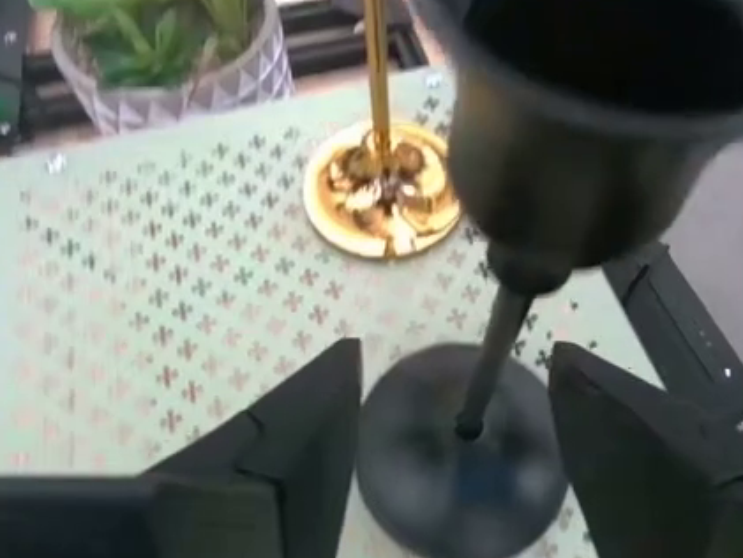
### Compute the depth of the potted plant near column 168, row 39 in camera coordinates. Report lengths in inches. Number only.
12.0

### From the fingertips, how far forward (along the gripper axis) is the pale green perforated stand near column 168, row 290? Report lengths in inches. Number only.
3.9

### I need the distance between the fingertips and the gold holder near column 380, row 200. Report lengths in inches. Number only.
4.6

### Compute the x-y correction (end-effector frame, no approach) needed to point the gripper at the potted plant near column 168, row 39. Report lengths in inches.
left: 5.4, then up: 2.4

### Should the hand be moved left or right to match up with the pale green perforated stand near column 168, row 290?
left

